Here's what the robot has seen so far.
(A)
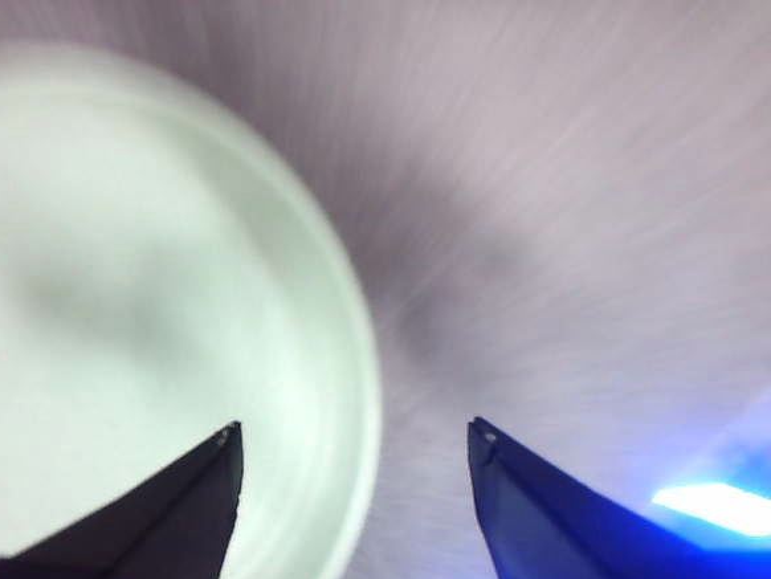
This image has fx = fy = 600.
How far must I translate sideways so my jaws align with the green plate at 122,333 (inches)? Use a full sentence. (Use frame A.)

The sideways correction needed to align the end effector with the green plate at 122,333 is 3.0 inches to the left.

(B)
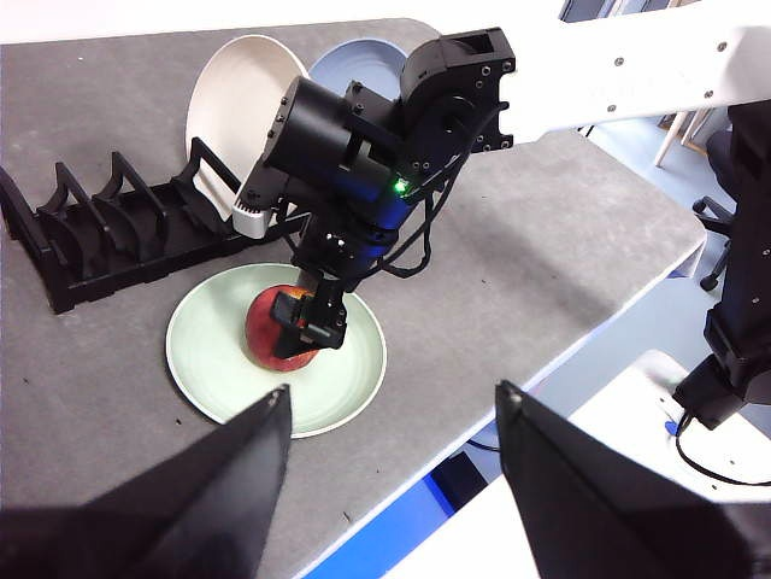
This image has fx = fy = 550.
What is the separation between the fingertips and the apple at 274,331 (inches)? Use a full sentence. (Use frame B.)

The separation between the fingertips and the apple at 274,331 measures 13.7 inches.

